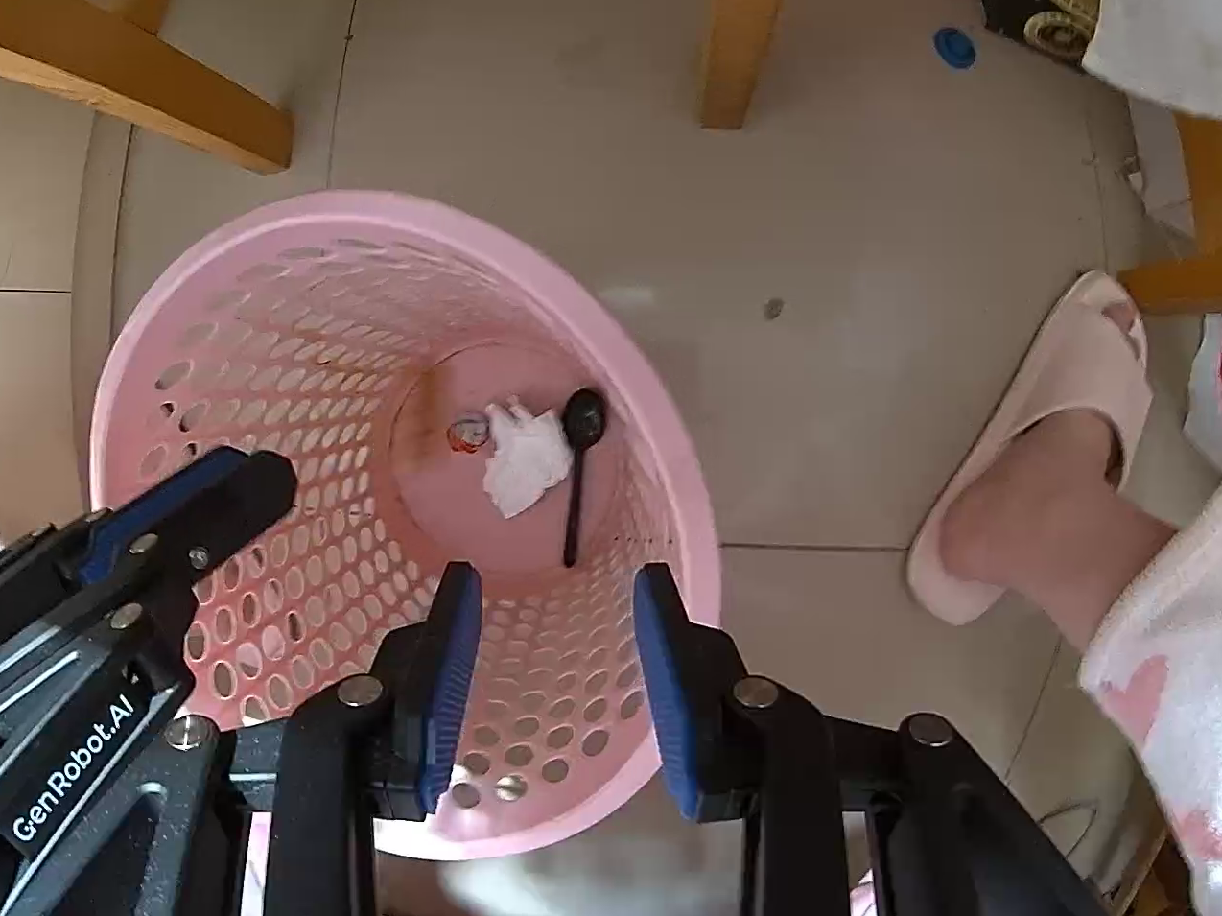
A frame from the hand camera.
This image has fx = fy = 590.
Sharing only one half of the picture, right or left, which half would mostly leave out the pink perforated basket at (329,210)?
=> right
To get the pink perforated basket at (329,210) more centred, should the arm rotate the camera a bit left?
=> yes
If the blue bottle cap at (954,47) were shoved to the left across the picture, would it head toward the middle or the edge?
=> the middle
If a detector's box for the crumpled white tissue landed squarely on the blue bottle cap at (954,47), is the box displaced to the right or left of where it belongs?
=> right
